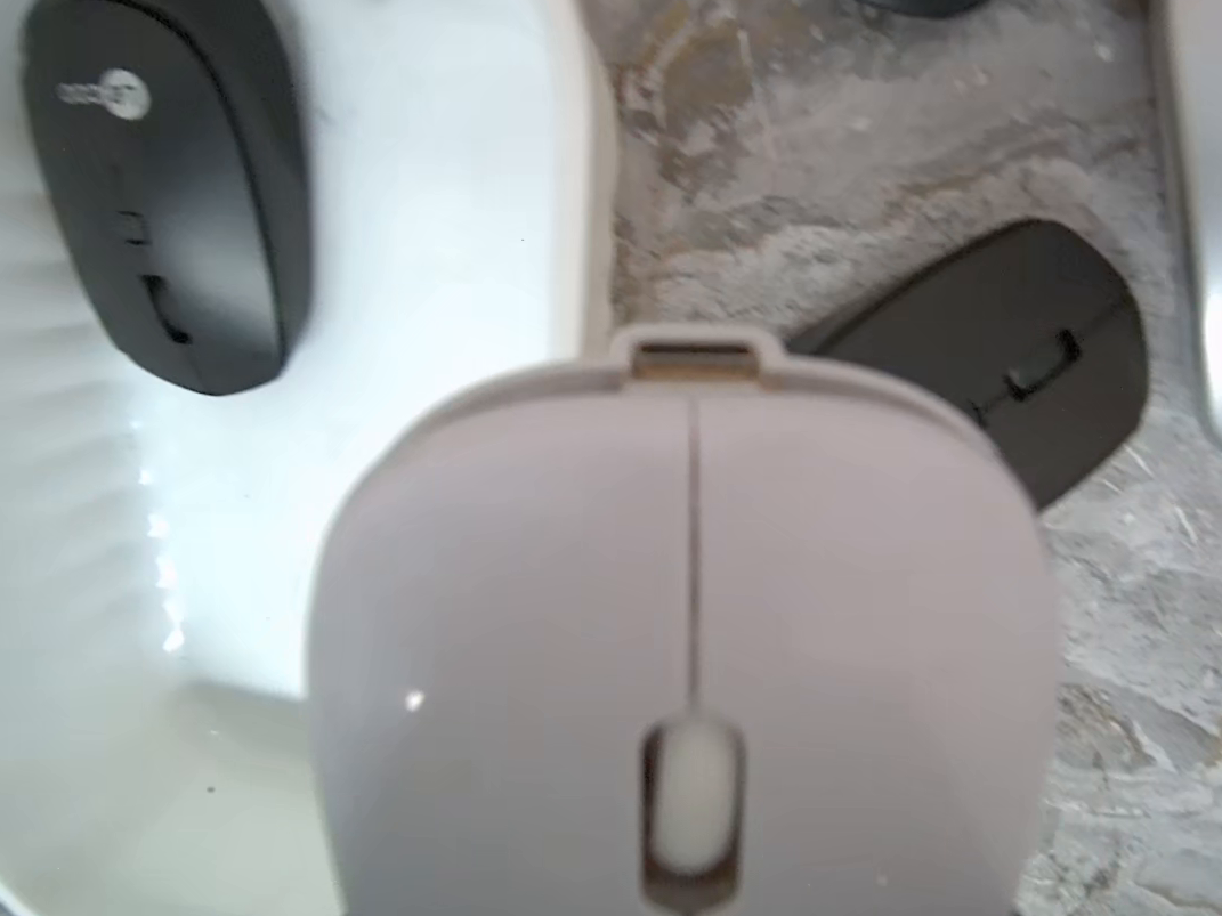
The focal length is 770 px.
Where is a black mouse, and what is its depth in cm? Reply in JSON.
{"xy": [160, 74], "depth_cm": 16.2}
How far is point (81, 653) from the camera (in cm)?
20.3
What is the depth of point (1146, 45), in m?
0.161
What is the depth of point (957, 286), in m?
0.160
